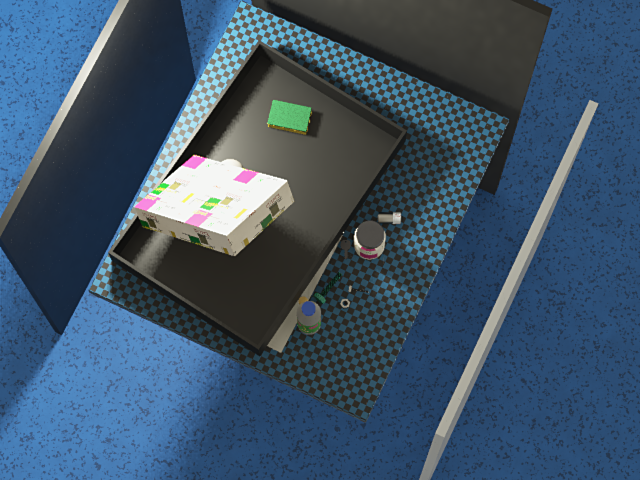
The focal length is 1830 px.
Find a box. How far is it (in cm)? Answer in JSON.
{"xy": [214, 204], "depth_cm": 391.9}
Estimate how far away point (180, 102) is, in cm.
496.7
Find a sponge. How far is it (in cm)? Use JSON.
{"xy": [289, 117], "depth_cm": 416.0}
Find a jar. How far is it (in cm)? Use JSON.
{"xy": [369, 240], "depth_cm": 401.2}
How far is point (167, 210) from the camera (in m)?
3.95
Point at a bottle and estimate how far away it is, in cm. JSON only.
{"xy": [309, 317], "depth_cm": 393.7}
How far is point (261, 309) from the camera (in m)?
4.07
